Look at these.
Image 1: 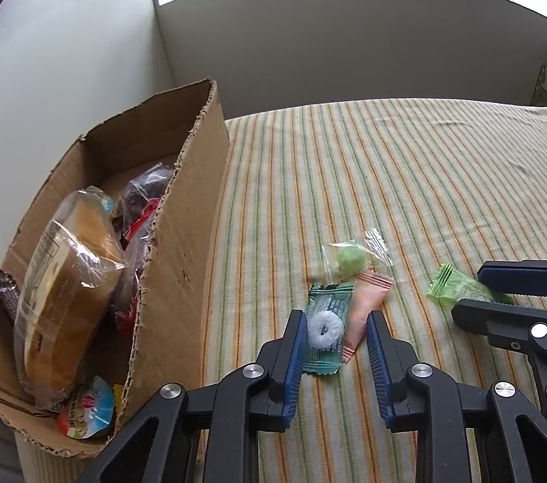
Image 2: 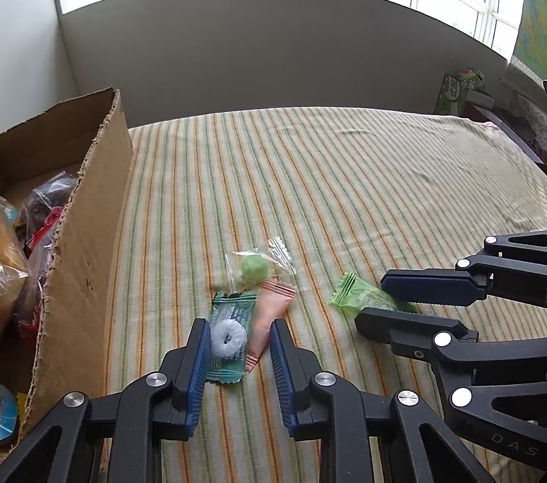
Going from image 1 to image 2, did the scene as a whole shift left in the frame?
Yes
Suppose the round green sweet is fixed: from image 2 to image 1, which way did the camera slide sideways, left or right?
Left
